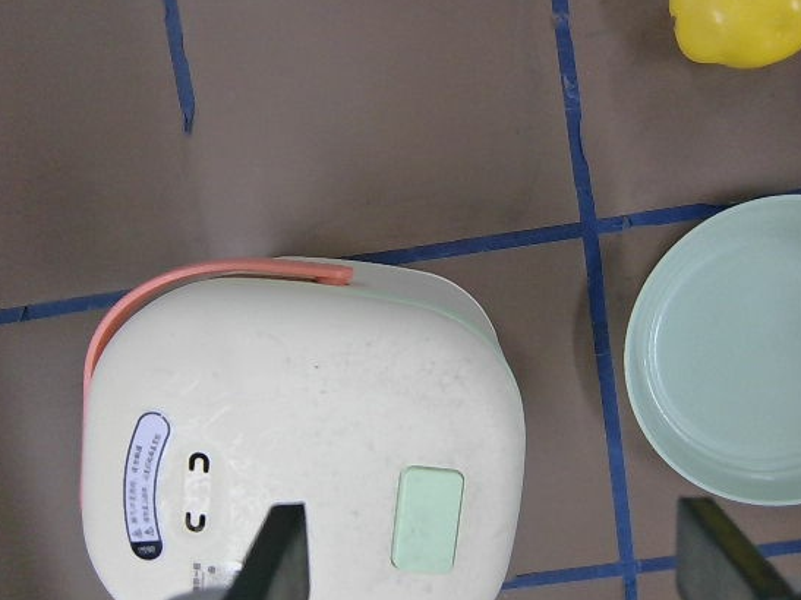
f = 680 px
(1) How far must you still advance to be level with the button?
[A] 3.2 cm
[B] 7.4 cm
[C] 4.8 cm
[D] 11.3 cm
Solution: [D] 11.3 cm
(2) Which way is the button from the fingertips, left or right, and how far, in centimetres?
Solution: Left: 1.7 cm
